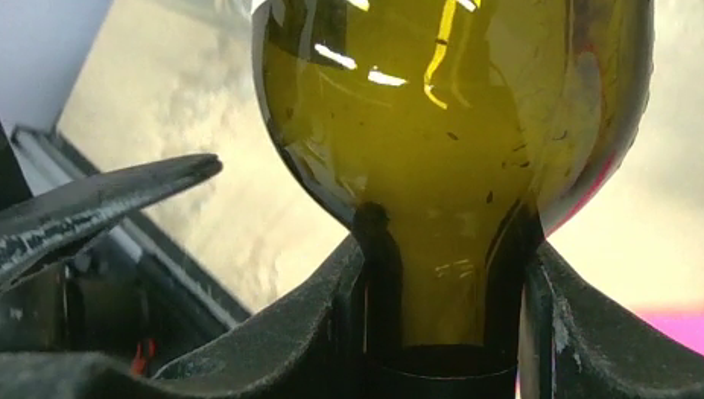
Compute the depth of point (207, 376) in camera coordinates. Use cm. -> 7.2 cm.
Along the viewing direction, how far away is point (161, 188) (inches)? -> 6.6 in.
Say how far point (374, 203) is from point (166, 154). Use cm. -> 52.9 cm.
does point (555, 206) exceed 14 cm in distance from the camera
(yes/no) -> No.
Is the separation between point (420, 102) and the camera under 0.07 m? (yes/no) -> No.
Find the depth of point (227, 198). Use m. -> 0.554 m.
